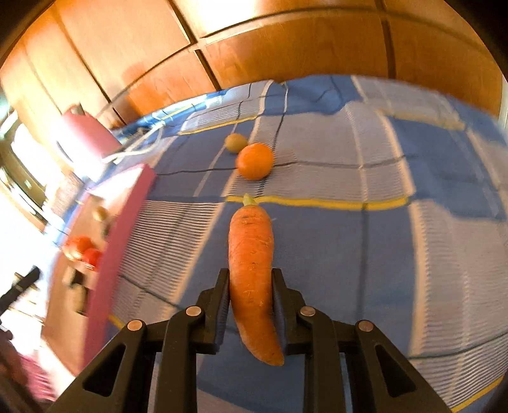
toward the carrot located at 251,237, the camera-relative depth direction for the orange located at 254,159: closer
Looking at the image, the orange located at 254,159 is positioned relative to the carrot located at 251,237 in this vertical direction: up.
